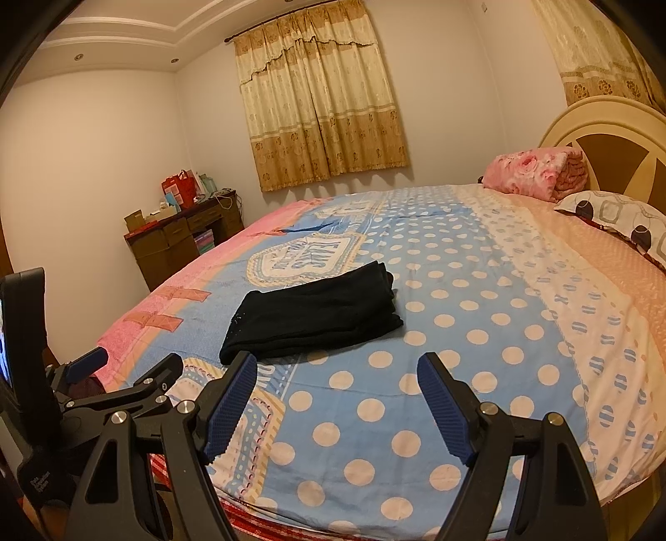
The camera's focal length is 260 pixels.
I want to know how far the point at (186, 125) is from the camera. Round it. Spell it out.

seven feet

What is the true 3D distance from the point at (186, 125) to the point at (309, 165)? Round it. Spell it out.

six feet

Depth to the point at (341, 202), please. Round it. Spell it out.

four feet

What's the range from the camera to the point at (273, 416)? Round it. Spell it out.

one foot

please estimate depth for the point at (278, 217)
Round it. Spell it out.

four feet

